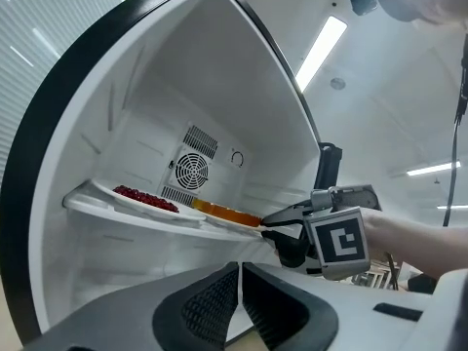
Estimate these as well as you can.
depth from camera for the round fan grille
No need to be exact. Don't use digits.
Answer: thirty-one centimetres
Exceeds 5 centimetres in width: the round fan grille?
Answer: yes
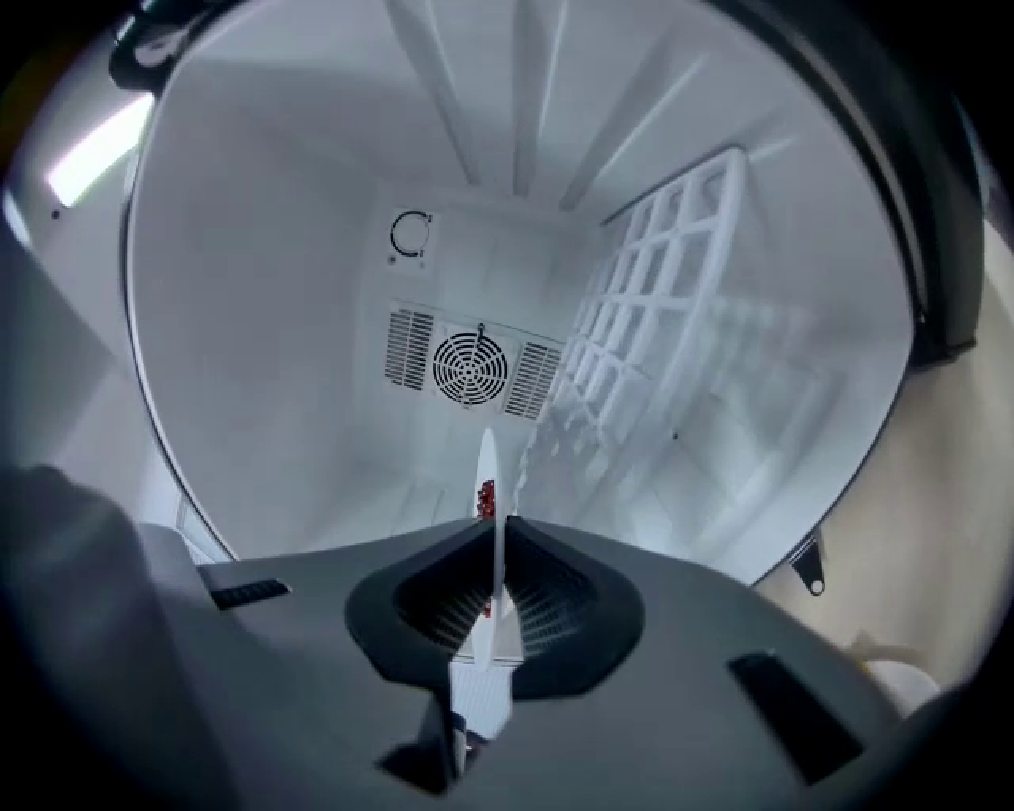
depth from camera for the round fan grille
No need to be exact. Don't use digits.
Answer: twenty-five centimetres
